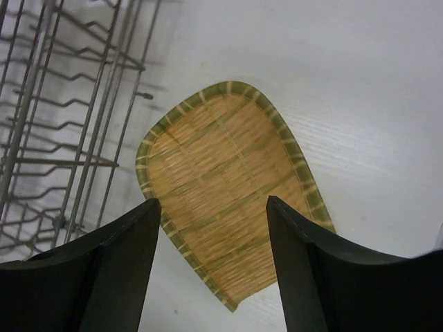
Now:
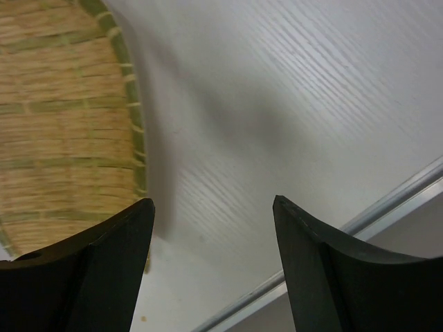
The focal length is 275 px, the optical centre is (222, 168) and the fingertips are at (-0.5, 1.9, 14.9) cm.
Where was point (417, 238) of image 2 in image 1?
out of view
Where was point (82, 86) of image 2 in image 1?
[235, 146]
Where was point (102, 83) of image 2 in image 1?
[249, 135]
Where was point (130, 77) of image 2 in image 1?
[273, 113]
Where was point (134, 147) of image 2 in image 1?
[290, 157]
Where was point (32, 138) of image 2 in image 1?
[208, 199]
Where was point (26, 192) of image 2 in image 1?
[217, 240]
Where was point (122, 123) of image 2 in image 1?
[274, 150]
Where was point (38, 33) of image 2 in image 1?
[202, 126]
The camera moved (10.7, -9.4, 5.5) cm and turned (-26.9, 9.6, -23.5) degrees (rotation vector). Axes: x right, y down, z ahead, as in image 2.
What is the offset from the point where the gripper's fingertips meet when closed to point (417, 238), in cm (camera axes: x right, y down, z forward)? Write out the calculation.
Match in image 1: out of view, so can't triangulate
Estimated depth ≈ 21.8 cm
Right of the camera ≈ 15.7 cm
Down from the camera ≈ 5.7 cm
From the fingertips = (right, down, depth) − fingertips = (15.7, 5.7, 21.8) − (-0.5, 1.9, 14.9) = (16.2, 3.8, 6.9) cm
If I closed now, would that point be between the fingertips? no
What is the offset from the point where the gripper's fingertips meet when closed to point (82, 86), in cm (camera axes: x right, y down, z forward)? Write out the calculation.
Match in image 1: (235, 146)
Lens distortion: small
Corrected for the turn = (235, 146) rotated by (26.9, -9.6, 23.5) degrees = (226, 2)
Disparity in x = 226 − 82 = 144 px
Pixels from centre = 226 − 222 = 4 px
Depth = (focal length × move right − pixels from centre × move ahead) / disparity = (275 × 10.7 − 4 × 5.5) / 144 = (2942.5 − 22) / 144 = 2920.5 / 144 = 20.3 cm
Right of the camera ≈ -10.5 cm
Down from the camera ≈ -6.1 cm
From the fingertips = (right, down, depth) − fingertips = (-10.5, -6.1, 20.3) − (-0.5, 1.9, 14.9) = (-10.0, -8.0, 5.4) cm
If I closed now, would that point be between the fingertips? no
